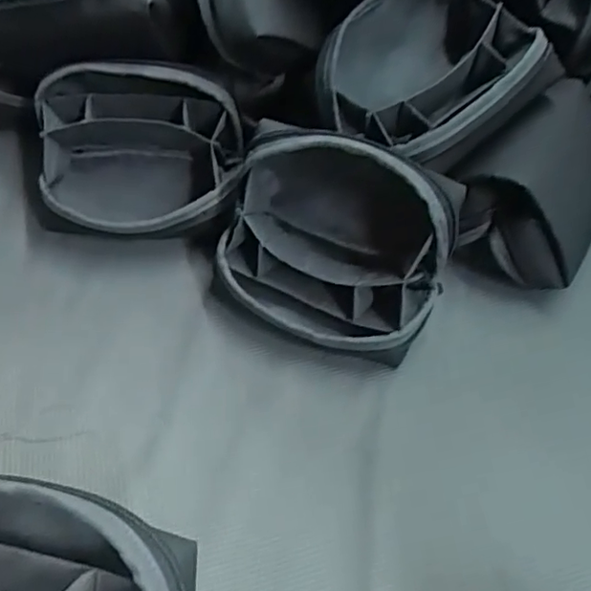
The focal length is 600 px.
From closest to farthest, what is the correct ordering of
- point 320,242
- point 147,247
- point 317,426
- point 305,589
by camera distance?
point 305,589
point 317,426
point 320,242
point 147,247

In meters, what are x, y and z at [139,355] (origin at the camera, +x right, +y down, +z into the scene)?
(-0.116, 0.044, 0.441)

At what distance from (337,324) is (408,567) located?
166 millimetres

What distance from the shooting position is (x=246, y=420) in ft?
1.33

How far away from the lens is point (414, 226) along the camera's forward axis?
0.45 m

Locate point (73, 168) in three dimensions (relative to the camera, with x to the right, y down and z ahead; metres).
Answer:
(-0.202, -0.115, 0.542)

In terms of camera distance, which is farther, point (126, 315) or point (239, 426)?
point (126, 315)

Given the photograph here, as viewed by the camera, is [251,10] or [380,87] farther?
[380,87]

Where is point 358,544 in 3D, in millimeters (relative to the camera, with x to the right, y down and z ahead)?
(38, 149, 357)

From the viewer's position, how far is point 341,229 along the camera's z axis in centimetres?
47.4

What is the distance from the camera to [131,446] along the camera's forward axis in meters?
0.40

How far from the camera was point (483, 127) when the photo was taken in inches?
17.64

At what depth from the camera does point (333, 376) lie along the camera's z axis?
43.6 centimetres

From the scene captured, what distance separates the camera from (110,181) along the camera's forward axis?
535 millimetres

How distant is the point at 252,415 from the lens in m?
0.41

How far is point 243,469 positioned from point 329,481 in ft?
0.18

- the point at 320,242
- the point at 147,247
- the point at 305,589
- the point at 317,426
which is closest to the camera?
the point at 305,589

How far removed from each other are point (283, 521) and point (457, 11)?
42.9 cm

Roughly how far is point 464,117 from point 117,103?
0.947 ft

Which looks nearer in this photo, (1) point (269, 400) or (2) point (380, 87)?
(1) point (269, 400)

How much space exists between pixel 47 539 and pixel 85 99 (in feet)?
1.21

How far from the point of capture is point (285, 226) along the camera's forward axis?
48.2 centimetres

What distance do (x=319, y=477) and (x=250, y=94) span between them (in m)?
0.34
